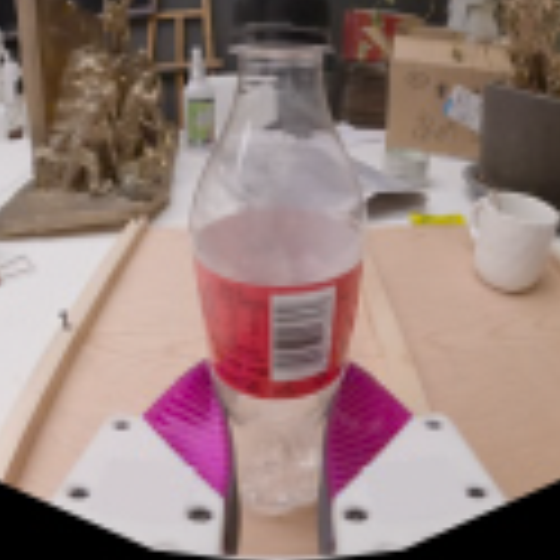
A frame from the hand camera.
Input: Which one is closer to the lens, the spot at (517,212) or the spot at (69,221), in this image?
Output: the spot at (517,212)
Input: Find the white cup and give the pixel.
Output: (517,239)
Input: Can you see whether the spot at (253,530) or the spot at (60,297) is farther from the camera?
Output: the spot at (60,297)
